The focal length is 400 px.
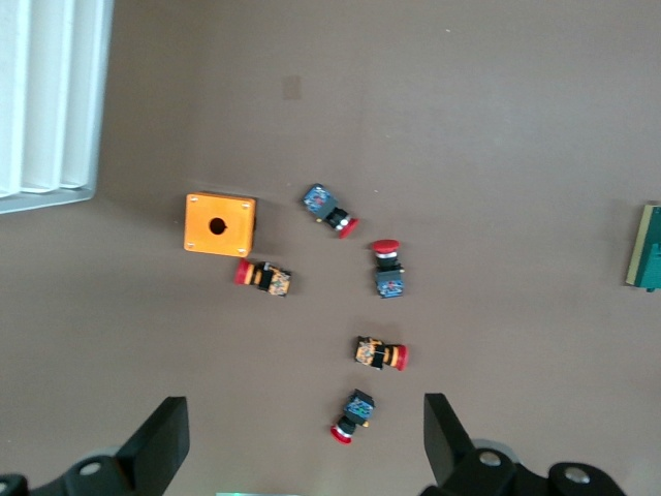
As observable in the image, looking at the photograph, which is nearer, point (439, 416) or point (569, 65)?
point (439, 416)

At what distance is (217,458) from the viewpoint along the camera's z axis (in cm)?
64.0

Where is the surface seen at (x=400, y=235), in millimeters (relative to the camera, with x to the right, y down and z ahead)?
(95, -25, 572)

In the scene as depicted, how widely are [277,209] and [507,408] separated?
48.4cm

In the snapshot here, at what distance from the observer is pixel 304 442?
641 millimetres

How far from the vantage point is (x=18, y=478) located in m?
0.100

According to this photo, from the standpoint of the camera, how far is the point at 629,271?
59.8 cm

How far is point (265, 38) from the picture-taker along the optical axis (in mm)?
507

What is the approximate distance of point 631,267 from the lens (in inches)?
23.39

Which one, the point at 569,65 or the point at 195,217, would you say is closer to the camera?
the point at 195,217

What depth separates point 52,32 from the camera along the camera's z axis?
1.342 feet

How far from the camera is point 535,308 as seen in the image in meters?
0.607

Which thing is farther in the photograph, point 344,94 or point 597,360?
point 597,360

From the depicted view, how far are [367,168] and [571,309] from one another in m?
0.383

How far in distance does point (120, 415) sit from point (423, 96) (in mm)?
651

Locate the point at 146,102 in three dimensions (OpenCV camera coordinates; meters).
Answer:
(-0.245, -0.195, 0.518)

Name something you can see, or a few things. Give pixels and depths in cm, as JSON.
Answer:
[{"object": "orange box", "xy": [219, 223], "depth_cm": 50.4}, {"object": "red push buttons", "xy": [380, 352], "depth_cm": 58.6}]

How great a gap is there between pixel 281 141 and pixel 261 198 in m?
0.082
